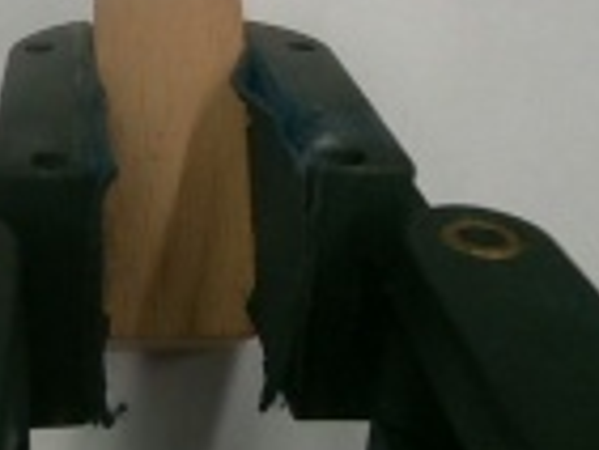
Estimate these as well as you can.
1. distance from camera to point (567, 384)? Tell me briefly.
In camera coordinates, point (567, 384) has a depth of 6.7 cm.
2. Range to point (138, 57)? Tell me briefly.
Point (138, 57) sits 9.9 cm from the camera.
3. hey which is further back, point (431, 44) or point (184, 2)
Tell me briefly.
In this photo, of point (431, 44) and point (184, 2), the more distant one is point (431, 44).
4. the depth at point (210, 78)? Tell me briefly.
The distance from the camera to point (210, 78) is 10.1 cm.
5. Say the depth of point (231, 384). Tell me briefly.
Point (231, 384) appears at a camera distance of 10.7 cm.
6. How far away from the viewer does point (227, 244) sit? Tell me briefly.
The distance between the lens and point (227, 244) is 10.0 cm.
